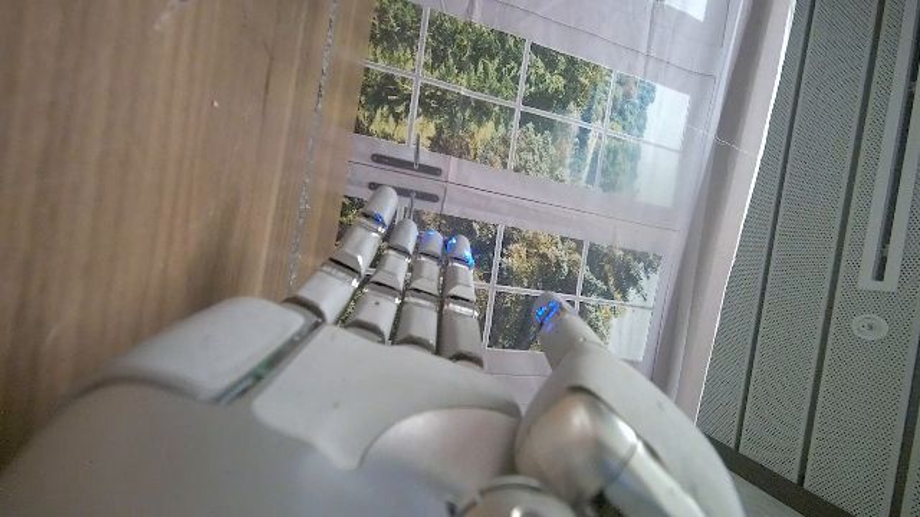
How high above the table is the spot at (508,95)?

It's 261 millimeters up.

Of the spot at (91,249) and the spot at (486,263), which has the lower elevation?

The spot at (91,249) is lower.

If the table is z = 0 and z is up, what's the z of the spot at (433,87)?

Its height is 119 millimeters.

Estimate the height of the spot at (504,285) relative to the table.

Its height is 323 millimeters.

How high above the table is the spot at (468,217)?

Its height is 226 millimeters.

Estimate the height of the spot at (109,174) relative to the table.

Its height is 0 millimeters.

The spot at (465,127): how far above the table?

It's 189 millimeters up.

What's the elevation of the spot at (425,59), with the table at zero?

Its height is 98 millimeters.

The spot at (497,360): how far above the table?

It's 336 millimeters up.

